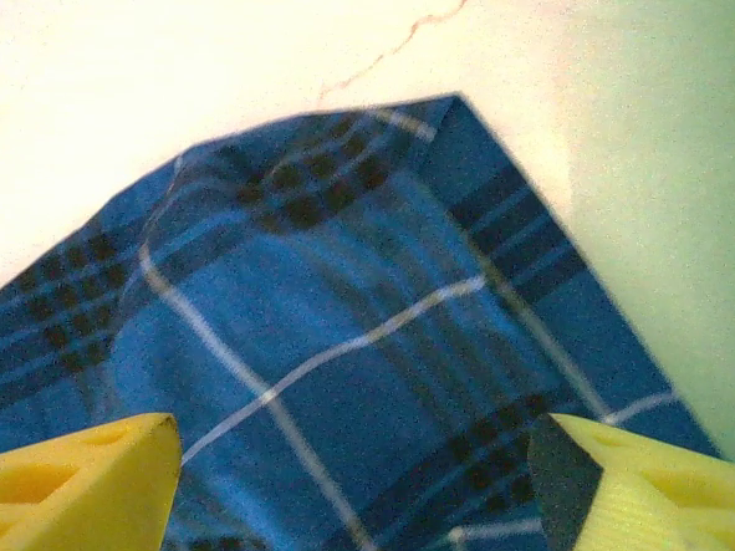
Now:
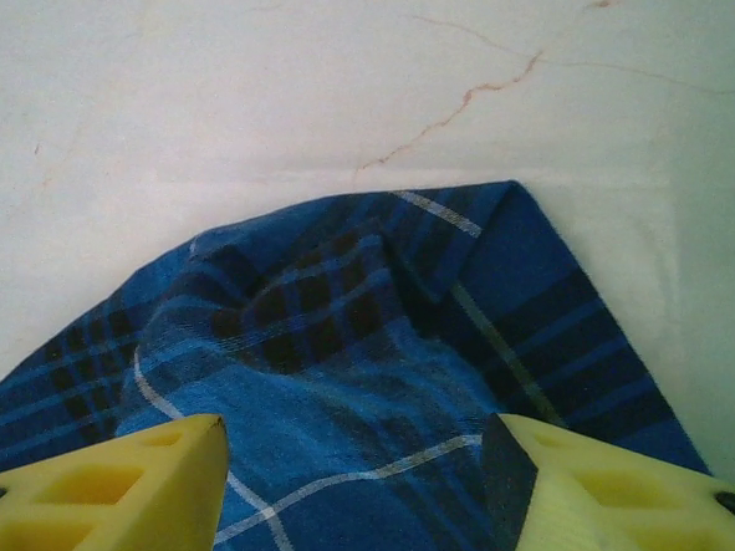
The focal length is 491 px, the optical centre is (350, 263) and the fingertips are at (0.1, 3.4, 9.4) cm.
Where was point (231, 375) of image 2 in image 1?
[244, 252]
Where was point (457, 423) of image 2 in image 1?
[435, 278]
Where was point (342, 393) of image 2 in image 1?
[343, 257]
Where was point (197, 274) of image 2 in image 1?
[204, 166]
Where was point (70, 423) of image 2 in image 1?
[50, 353]
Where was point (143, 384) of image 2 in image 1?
[154, 275]
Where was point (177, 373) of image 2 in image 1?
[187, 261]
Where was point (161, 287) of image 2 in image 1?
[145, 205]
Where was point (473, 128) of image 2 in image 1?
[418, 56]
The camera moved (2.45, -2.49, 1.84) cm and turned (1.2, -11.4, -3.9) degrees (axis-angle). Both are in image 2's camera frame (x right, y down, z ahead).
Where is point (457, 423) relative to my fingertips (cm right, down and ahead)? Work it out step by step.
Match in image 1: (435, 278)
Lens distortion: small
Without the rotation = (435, 278) rotated by (-1.2, 11.4, 3.9) degrees = (539, 299)
Parallax in y = 299 - 423 = -124 px
Pixels from centre = 299 - 263 = 36 px
Depth = (focal length * move down - pixels from centre * move ahead) / parallax = (491 * (-2.49) - 36 * 1.84) / (-124) = (-1222.59 - 66.24) / (-124) = -1288.83 / (-124) = 10.4 cm
Right of the camera = (x - centre x) * depth / focal length = (457 - 350) * 10.4 / 491 = 2.3 cm
Down from the camera = (y - centre y) * depth / focal length = (423 - 263) * 10.4 / 491 = 3.4 cm
From the fingertips = (right, down, depth) - fingertips = (2.3, 3.4, 10.4) - (0.1, 3.4, 9.4) = (2.2, 0.0, 1.0) cm
Would closing now pinch that exact spot? maybe
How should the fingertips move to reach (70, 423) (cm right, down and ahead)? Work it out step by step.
Match in image 1: (50, 353)
Lens distortion: small
Without the rotation = (50, 353) rotated by (-1.2, 11.4, 3.9) degrees = (165, 339)
Parallax in x = 165 - 70 = 95 px
Pixels from centre = 165 - 350 = -185 px
Depth = (focal length * move right - pixels from centre * move ahead) / parallax = (491 * 2.45 - (-185) * 1.84) / 95 = (1202.95 - (-340.4)) / 95 = 1543.35 / 95 = 16.2 cm
Right of the camera: about -9.4 cm
Down from the camera: about 5.3 cm
From the fingertips = (right, down, depth) - fingertips = (-9.4, 5.3, 16.2) - (0.1, 3.4, 9.4) = (-9.5, 1.9, 6.8) cm
Would closing now pinch that exact spot? no
